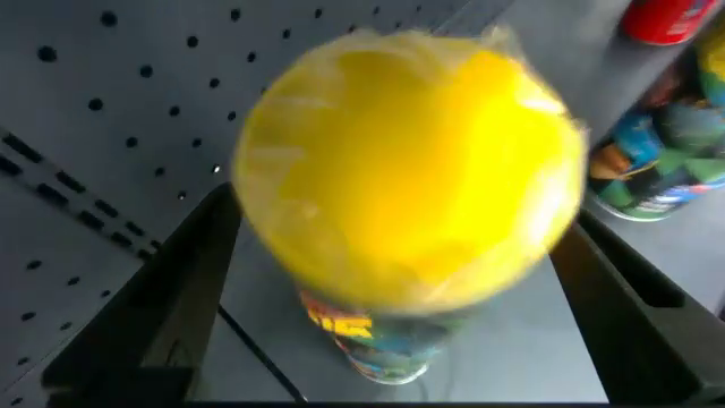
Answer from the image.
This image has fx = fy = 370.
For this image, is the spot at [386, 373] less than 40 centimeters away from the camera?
Yes.
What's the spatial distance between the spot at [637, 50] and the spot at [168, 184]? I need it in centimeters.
44.8 centimeters.
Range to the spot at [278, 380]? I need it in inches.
9.7 inches.
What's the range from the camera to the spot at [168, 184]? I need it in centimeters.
21.6 centimeters.
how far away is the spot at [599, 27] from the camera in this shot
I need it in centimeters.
39.8 centimeters.
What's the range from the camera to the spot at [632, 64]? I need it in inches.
14.5 inches.
